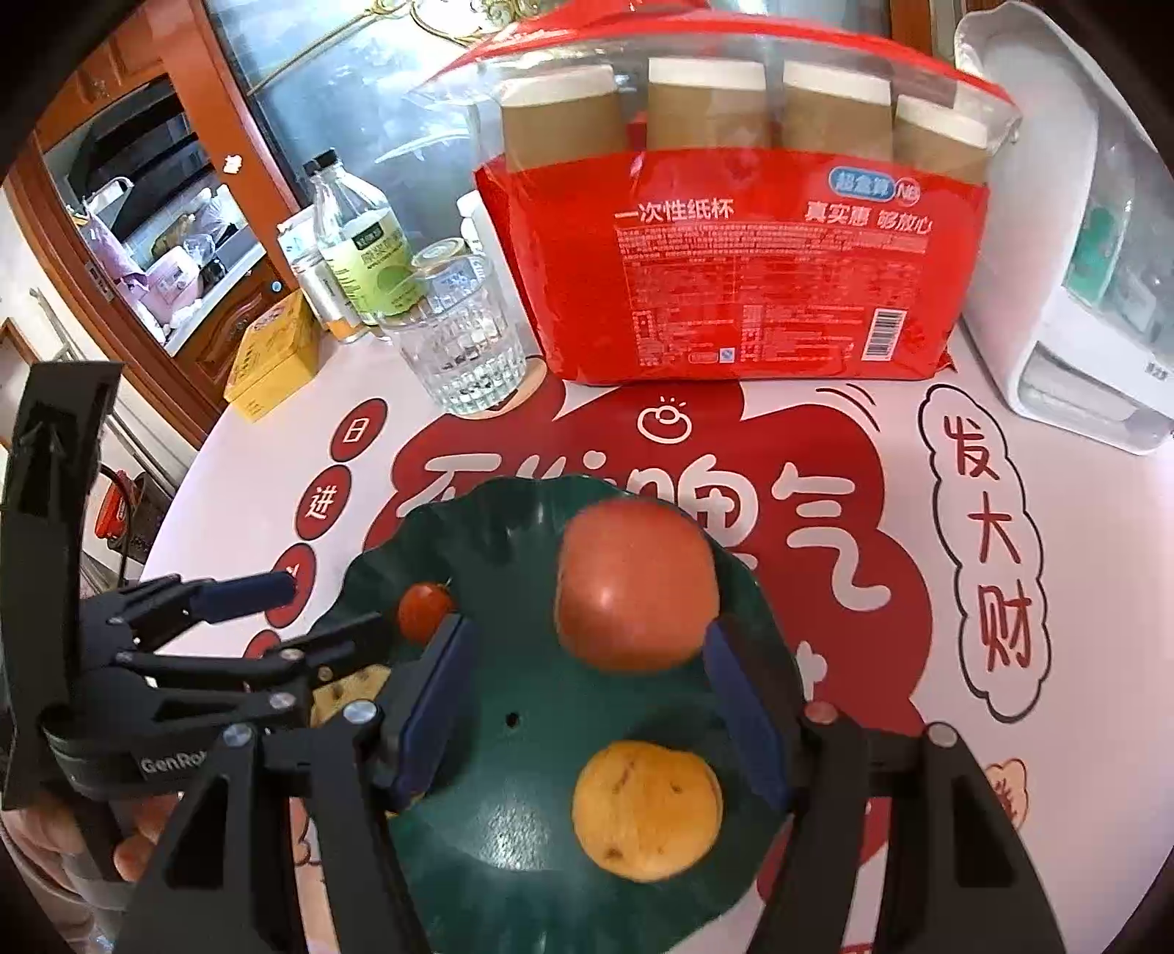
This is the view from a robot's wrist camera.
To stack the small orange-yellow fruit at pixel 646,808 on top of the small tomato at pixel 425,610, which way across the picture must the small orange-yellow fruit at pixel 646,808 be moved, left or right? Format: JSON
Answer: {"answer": "left"}
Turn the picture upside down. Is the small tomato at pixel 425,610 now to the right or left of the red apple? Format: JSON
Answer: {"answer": "right"}
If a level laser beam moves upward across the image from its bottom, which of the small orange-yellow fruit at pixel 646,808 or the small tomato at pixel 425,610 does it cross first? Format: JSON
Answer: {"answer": "the small orange-yellow fruit"}
